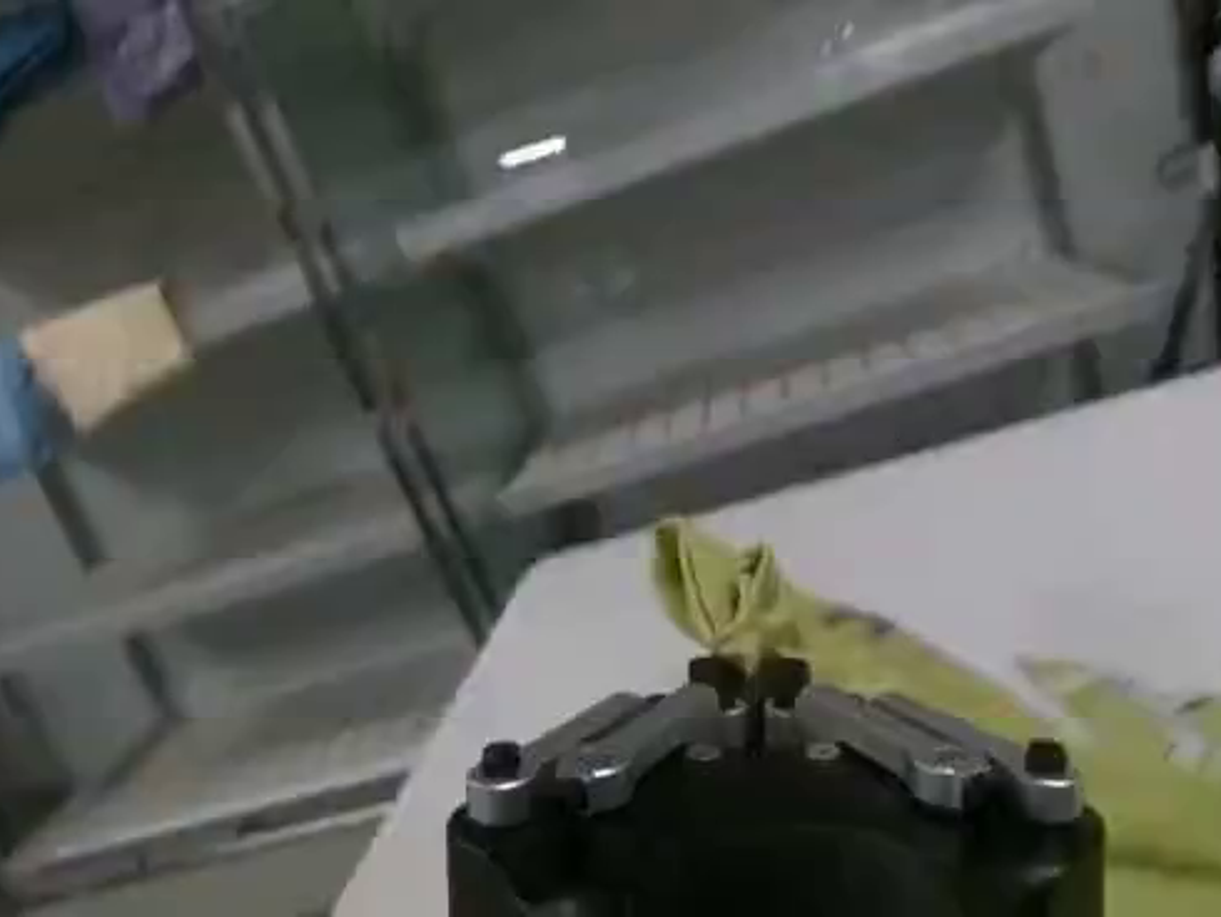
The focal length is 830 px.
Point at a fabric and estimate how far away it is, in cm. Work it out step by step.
Position in the image: (105, 352)
Edges: (85, 307), (132, 400)
Size in the image = sqrt((132 - 85)^2 + (400 - 307)^2) = 104 px
True size: about 13.7 cm
Distance from the camera = focal length * true size / size in the image = 830 * 13.7 / 104 = 109.3 cm
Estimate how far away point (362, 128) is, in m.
1.123
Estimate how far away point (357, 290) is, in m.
0.965
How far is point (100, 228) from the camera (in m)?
1.415
